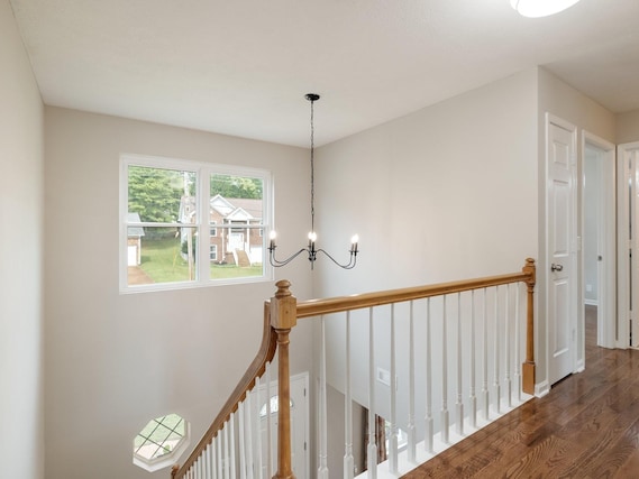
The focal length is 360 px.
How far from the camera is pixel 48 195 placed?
11.3 feet

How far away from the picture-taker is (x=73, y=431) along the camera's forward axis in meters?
3.54

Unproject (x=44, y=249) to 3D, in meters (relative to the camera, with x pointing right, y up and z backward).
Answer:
(-2.48, -0.09, -3.38)

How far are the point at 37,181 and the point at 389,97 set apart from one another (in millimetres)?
2994

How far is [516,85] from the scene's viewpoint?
2679 millimetres

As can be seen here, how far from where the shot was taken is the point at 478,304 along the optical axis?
2917 mm

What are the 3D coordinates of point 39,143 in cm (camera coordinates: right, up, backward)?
(-234, 81, -314)

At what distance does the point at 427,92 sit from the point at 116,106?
9.33 ft

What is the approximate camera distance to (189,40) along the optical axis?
7.62 ft

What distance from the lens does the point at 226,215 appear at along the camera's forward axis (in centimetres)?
453

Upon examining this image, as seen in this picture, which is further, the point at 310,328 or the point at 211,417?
the point at 310,328

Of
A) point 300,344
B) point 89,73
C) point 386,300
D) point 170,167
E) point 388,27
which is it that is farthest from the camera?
point 300,344

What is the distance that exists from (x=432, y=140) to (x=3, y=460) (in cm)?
368

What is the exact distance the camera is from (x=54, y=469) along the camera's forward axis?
3458mm

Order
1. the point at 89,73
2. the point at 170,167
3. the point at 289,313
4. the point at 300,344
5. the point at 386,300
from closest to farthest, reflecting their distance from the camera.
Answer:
the point at 289,313
the point at 386,300
the point at 89,73
the point at 170,167
the point at 300,344

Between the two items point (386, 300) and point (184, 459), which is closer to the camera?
point (386, 300)

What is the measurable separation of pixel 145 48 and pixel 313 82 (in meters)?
1.20

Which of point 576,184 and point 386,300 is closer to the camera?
point 386,300

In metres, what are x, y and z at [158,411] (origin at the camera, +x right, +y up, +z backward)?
(-1.72, -1.84, -3.96)

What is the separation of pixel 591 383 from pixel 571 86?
94.1 inches

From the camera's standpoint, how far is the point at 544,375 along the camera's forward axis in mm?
2608

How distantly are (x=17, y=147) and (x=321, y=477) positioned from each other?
2508 mm

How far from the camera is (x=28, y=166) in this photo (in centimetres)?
262
